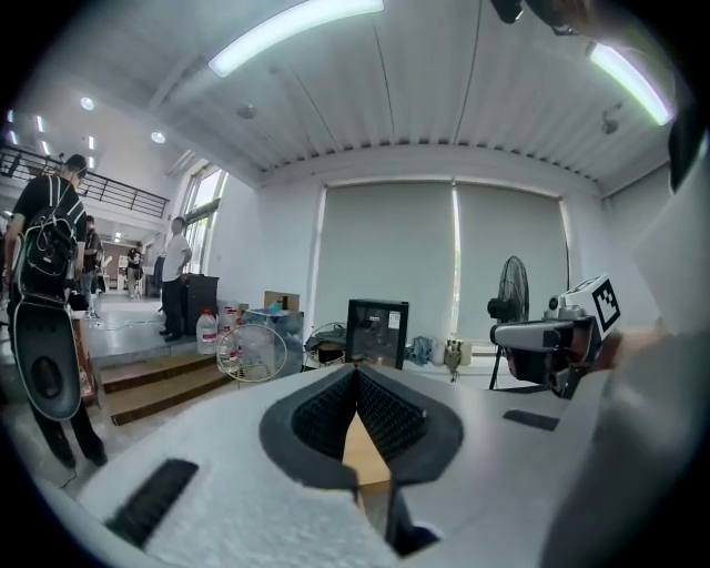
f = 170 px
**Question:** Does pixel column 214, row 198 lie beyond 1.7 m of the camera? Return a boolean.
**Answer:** True

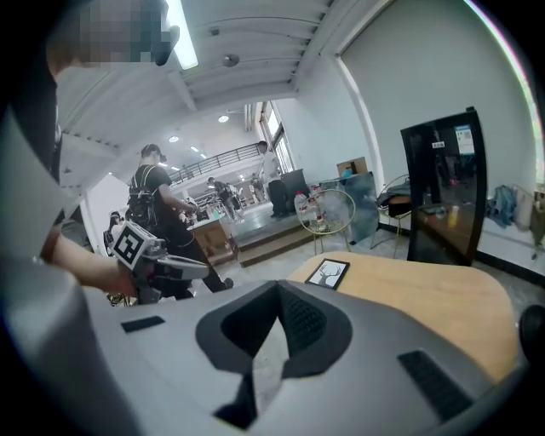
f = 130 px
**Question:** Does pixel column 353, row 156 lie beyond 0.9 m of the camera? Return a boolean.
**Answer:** True

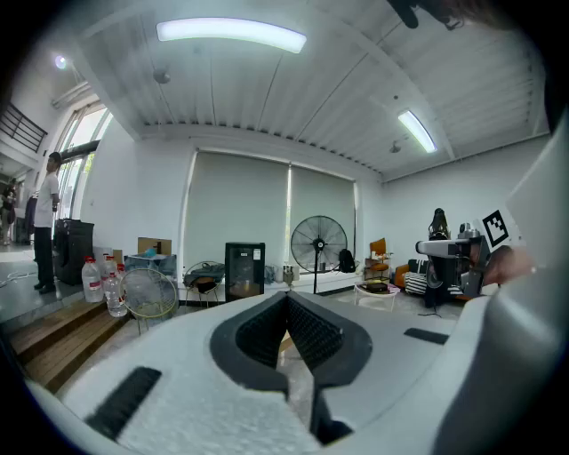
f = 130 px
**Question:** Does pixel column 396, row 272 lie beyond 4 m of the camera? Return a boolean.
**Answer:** False

